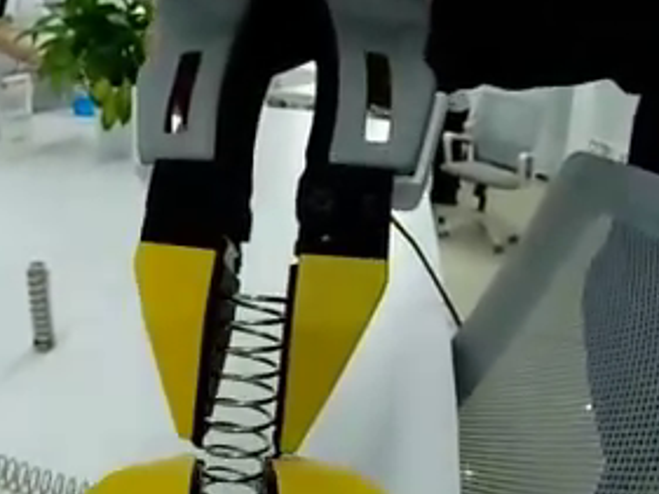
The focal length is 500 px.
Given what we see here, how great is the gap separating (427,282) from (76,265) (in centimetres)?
32.1

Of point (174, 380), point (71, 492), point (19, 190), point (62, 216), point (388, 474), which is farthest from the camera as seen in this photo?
point (19, 190)

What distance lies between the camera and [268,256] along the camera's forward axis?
0.47 metres

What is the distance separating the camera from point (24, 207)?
1.701ft

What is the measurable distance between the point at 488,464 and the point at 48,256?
397 mm

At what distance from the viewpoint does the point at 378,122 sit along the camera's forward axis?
0.12 meters

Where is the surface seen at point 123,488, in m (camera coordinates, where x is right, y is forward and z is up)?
(-0.038, 0.082, -0.048)

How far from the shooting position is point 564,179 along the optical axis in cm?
31.7

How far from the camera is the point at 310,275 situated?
0.11 metres

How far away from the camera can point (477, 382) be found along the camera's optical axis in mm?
323

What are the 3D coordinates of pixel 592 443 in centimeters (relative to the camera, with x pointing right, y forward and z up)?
(12.9, 19.9, -9.2)

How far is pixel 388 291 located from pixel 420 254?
0.355 ft

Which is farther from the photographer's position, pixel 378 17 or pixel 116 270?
pixel 116 270

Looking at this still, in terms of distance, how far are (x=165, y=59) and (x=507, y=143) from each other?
3650 millimetres

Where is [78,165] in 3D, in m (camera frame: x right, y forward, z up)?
(-0.422, 0.754, 0.140)

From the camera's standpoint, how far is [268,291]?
40.0cm

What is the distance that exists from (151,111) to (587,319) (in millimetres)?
247

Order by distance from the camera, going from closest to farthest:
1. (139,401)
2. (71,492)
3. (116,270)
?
(71,492), (139,401), (116,270)

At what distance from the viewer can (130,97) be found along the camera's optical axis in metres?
0.75

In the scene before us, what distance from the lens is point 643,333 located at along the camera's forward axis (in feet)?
0.68

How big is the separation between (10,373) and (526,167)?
11.700ft

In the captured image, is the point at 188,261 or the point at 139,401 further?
the point at 139,401

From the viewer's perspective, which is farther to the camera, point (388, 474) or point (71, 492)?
point (388, 474)
